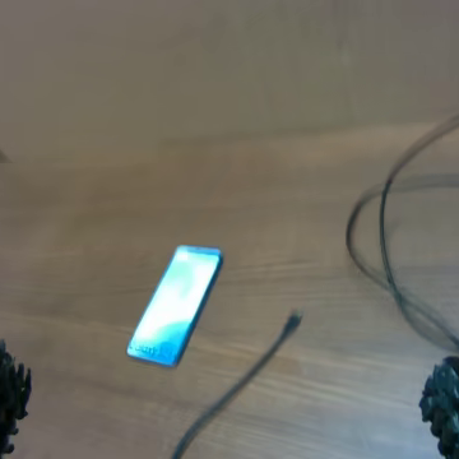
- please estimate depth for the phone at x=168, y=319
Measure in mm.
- 519 mm
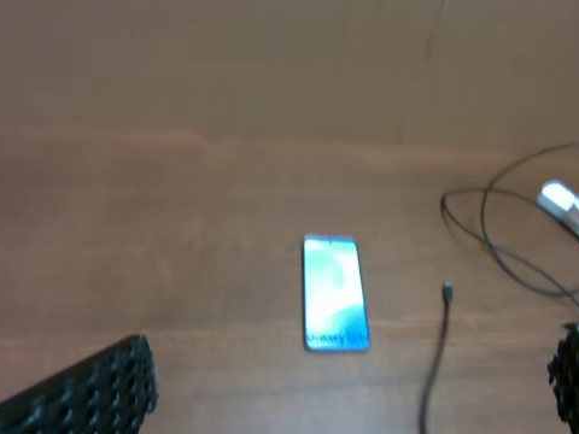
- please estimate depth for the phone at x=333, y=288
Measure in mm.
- 487 mm
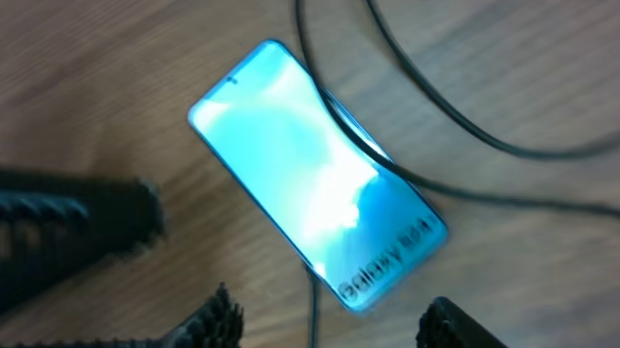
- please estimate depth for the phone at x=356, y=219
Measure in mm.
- 207 mm
